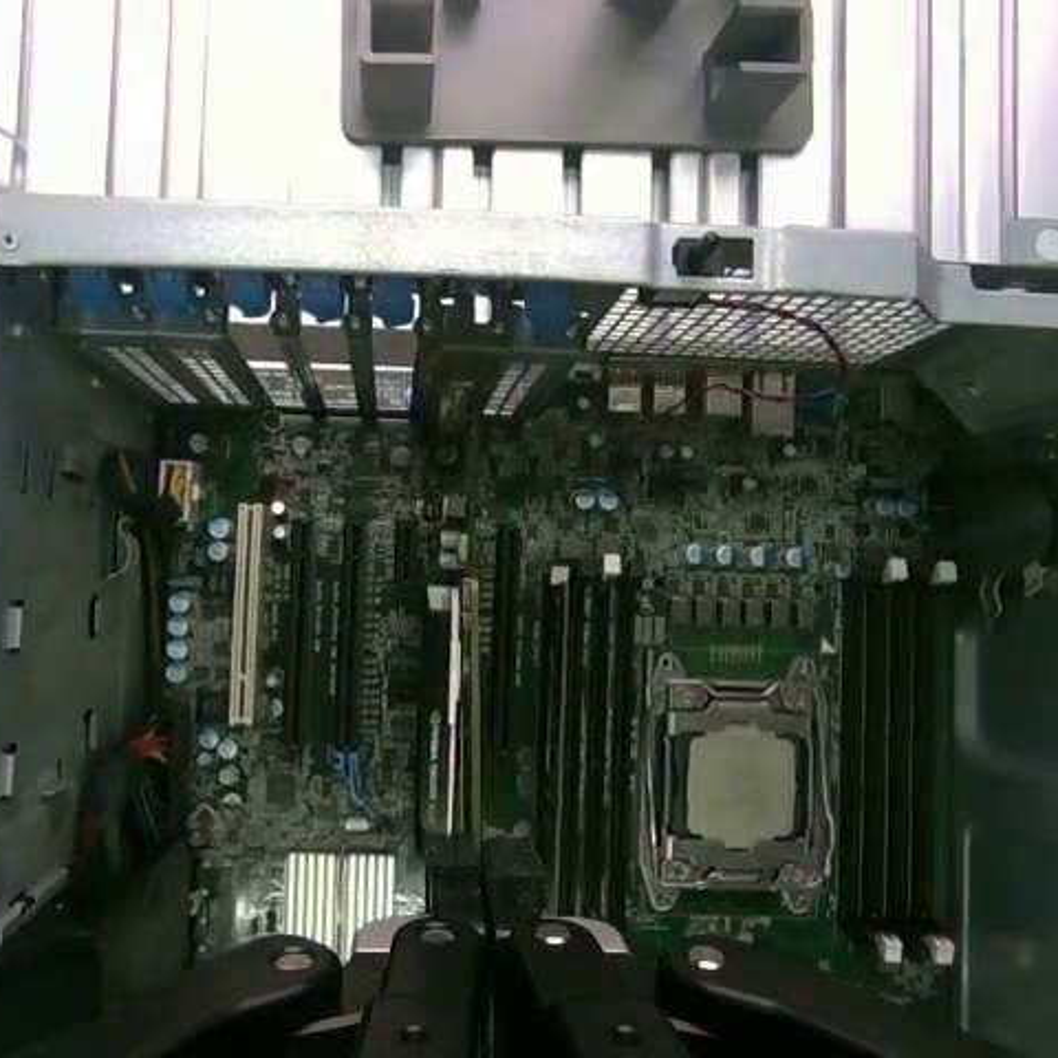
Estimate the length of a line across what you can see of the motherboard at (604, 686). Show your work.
Actual size ≈ 31.1 cm
Edges: (166, 691), (933, 683)
Size in the image = √((933 − 166)² + (691 − 683)²) = 767 px
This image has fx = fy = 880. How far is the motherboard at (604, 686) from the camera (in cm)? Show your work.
Depth = focal length × actual size ÷ size in the image = 880 × 31.1 ÷ 767 = 35.7 cm
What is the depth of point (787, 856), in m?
0.346
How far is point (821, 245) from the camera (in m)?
0.209
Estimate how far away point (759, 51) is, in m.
0.363
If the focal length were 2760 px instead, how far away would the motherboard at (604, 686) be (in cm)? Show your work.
Depth = focal length × actual size ÷ size in the image = 2760 × 31.1 ÷ 767 = 111.9 cm
